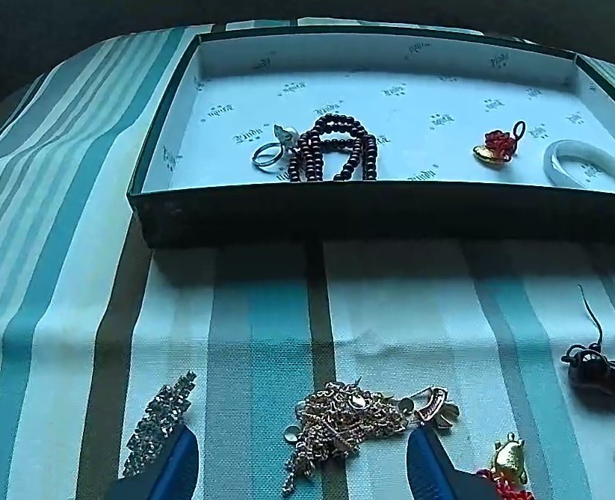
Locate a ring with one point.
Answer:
(270, 154)

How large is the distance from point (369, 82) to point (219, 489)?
0.978 ft

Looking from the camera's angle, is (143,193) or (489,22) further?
(489,22)

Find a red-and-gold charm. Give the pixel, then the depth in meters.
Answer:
(497, 148), 0.257 meters

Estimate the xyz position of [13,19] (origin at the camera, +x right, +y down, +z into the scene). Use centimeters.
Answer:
(-51.1, -43.7, 62.4)

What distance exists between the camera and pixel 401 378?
16.7 cm

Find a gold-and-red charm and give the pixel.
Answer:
[510, 467]

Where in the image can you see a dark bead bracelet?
(338,158)

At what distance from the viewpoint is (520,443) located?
0.468 ft

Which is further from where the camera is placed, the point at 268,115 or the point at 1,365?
the point at 268,115

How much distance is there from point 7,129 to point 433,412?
441mm

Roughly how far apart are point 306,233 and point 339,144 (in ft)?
0.262

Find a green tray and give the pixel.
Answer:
(416, 217)

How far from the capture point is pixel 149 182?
0.712 ft

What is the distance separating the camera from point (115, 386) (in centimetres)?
16.5

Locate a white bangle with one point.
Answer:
(590, 172)

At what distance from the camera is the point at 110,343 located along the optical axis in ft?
0.582

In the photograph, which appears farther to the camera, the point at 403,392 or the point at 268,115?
the point at 268,115

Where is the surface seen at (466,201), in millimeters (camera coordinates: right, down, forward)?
(71, -23, 199)

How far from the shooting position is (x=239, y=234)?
21.1 centimetres

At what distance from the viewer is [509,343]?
17.6 centimetres

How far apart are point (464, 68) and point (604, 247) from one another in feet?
0.677

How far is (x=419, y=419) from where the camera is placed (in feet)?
0.504
